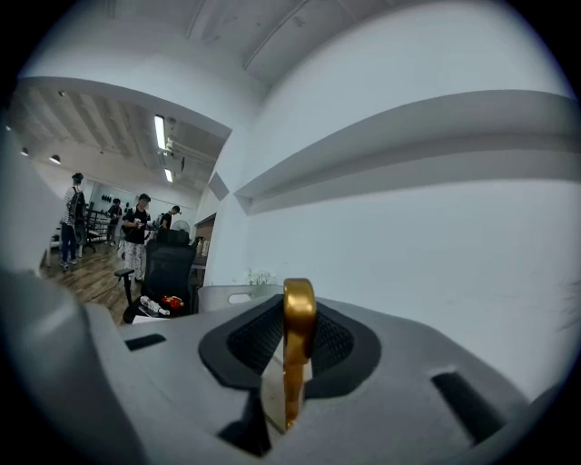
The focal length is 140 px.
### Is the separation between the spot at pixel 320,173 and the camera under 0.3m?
no

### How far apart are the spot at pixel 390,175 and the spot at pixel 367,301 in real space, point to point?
Best guess: 40.1cm.

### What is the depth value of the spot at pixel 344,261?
43.7cm, roughly.

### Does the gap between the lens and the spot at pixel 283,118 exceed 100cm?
no

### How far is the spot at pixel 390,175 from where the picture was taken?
36.7cm, roughly.

